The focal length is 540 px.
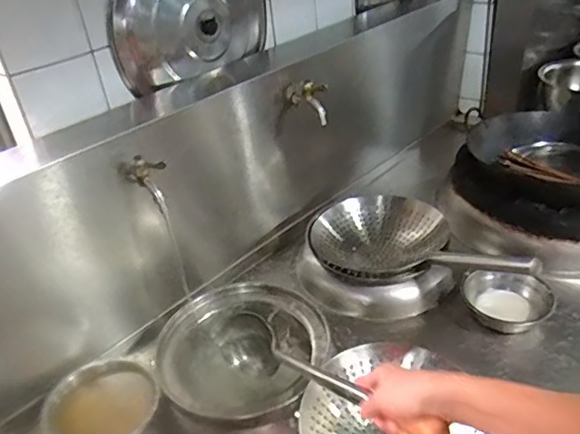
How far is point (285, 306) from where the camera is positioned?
1024 millimetres

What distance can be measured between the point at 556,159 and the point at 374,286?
0.654 m

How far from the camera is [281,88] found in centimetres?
113.8

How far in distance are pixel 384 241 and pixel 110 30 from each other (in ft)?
2.374

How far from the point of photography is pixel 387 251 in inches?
46.67

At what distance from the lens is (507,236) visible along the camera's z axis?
120.9 cm

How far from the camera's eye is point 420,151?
1.749 meters

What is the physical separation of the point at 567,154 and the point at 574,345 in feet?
1.818

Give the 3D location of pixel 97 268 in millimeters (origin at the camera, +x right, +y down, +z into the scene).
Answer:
(-403, 109, 1124)

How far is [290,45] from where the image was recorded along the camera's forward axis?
1.339 metres

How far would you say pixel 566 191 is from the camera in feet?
3.710

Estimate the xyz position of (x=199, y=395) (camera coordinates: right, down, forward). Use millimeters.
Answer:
(-149, 294, 883)

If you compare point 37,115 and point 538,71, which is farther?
point 538,71

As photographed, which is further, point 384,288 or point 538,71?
point 538,71

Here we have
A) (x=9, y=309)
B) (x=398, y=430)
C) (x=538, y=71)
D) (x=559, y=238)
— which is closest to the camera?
(x=398, y=430)

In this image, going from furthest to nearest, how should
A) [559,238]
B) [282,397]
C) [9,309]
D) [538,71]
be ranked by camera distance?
[538,71], [559,238], [9,309], [282,397]

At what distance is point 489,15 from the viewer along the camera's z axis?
1.559 metres

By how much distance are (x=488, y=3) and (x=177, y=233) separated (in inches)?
42.55

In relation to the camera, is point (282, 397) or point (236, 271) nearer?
point (282, 397)

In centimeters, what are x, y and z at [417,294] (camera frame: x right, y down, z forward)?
(26.3, 16.1, 111.0)

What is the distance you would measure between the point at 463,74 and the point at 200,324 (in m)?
1.187

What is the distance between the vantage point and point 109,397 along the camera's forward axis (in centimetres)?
89.8

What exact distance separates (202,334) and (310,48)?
2.578ft
